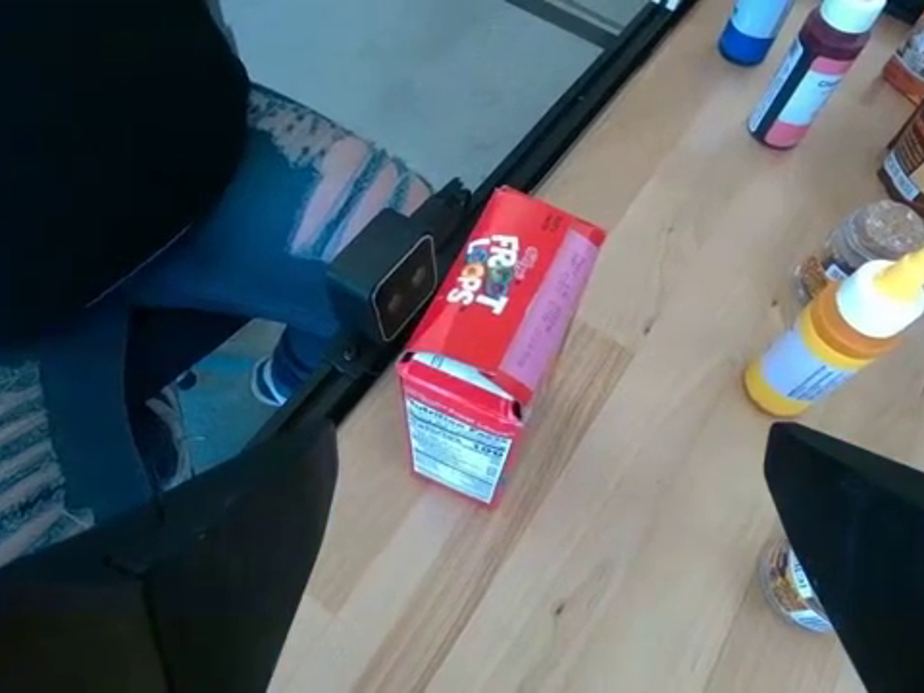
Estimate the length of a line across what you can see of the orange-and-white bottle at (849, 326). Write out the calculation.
True span ~ 3.2 cm
Edges: (825, 292), (873, 359)
Span in the image = sqrt((873 - 825)**2 + (359 - 292)**2) = 82 px
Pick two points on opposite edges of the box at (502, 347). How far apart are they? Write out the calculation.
True span ~ 3.8 cm
Edges: (425, 316), (549, 367)
Span in the image = sqrt((549 - 425)**2 + (367 - 316)**2) = 134 px
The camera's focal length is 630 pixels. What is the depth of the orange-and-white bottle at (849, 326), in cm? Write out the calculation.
Distance = focal length * true span / span in the image = 630 * 3.2 / 82 = 24.6 cm
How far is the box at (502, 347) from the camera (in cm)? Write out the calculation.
Distance = focal length * true span / span in the image = 630 * 3.8 / 134 = 17.9 cm
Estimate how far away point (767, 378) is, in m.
0.29
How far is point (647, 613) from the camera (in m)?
0.26
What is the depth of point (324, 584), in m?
0.26
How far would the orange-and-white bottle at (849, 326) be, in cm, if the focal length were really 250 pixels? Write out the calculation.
Distance = focal length * true span / span in the image = 250 * 3.2 / 82 = 9.8 cm
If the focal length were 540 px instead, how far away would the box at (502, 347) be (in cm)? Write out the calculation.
Distance = focal length * true span / span in the image = 540 * 3.8 / 134 = 15.3 cm
